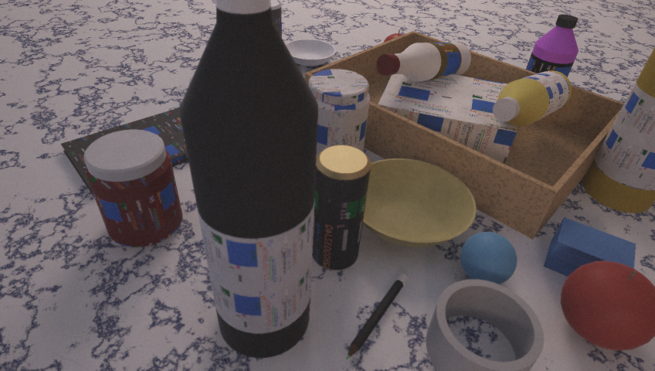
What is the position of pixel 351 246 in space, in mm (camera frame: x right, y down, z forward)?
(25, 64, 453)

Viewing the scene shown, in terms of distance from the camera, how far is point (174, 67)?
33.36 inches

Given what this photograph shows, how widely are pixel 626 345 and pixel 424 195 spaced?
26.4 cm

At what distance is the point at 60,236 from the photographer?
19.40 inches

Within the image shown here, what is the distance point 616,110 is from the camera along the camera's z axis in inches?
26.28

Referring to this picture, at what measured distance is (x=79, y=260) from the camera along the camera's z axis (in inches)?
18.44

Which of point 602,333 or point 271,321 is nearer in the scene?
point 271,321

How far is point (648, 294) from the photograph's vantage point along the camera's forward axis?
380mm

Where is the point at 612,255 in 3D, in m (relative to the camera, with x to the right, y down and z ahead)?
(0.302, 0.074, 0.458)

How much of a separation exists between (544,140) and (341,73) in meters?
0.366

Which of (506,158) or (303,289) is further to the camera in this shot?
(506,158)

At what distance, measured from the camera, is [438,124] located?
2.106 ft

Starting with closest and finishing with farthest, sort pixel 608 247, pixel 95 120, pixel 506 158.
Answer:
pixel 608 247 → pixel 506 158 → pixel 95 120

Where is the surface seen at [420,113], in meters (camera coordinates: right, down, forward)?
(0.137, -0.107, 0.639)

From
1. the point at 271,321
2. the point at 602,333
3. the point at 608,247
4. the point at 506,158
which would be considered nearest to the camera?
the point at 271,321

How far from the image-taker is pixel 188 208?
1.772ft

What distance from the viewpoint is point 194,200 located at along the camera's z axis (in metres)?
0.552

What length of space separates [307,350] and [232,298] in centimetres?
10.3

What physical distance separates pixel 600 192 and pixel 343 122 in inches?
14.26

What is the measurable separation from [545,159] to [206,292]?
1.727 feet

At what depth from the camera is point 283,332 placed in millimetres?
377

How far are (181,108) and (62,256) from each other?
309mm
